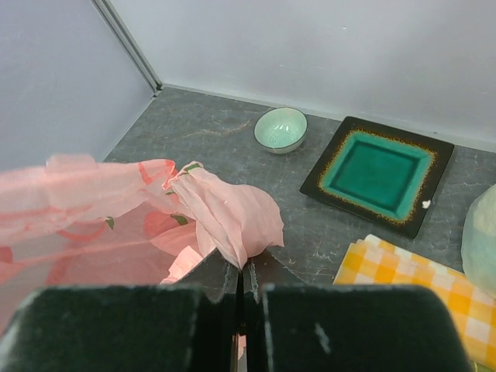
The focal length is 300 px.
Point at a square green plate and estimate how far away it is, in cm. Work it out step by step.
Location: (380, 172)
Opposite edges: (326, 148), (434, 192)
Apparent size = sqrt((434 - 326)^2 + (192 - 148)^2) = 117 px
Real size ≈ 20.5 cm
Depth = focal length * real size / apparent size = 300 * 20.5 / 117 = 52.6 cm
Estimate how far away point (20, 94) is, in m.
0.68
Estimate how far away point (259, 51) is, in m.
0.66
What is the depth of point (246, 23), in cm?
61.2
